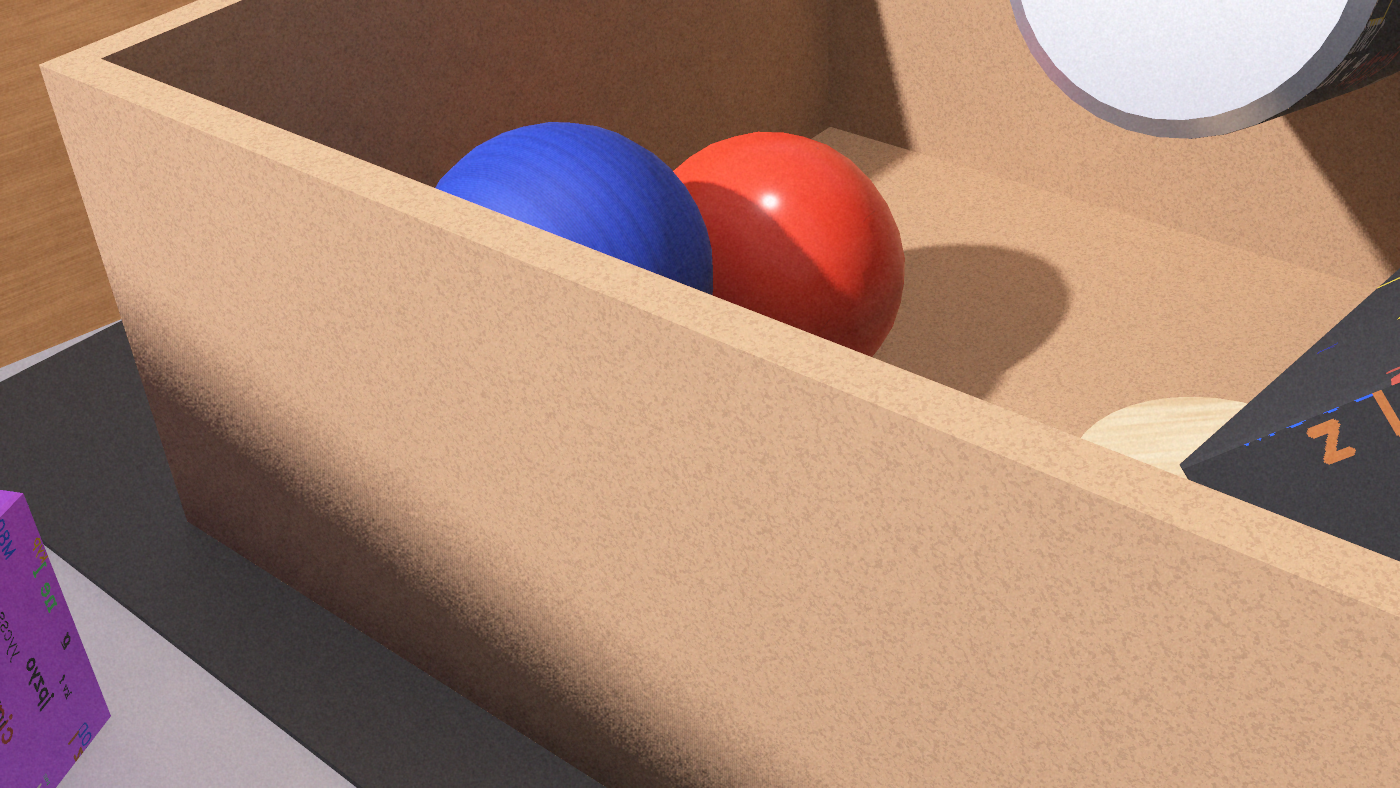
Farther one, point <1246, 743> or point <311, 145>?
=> Point <311, 145>.
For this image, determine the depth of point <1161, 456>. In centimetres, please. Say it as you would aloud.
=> Thirty-two centimetres.
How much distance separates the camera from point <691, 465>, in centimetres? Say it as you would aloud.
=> Twenty-five centimetres.
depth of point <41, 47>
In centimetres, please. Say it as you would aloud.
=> Seventy-one centimetres.
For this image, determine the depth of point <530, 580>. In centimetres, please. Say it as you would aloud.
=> Thirty centimetres.
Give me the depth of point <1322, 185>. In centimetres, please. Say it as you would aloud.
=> Forty-four centimetres.
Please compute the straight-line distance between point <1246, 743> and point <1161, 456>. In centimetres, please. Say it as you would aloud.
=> Twelve centimetres.
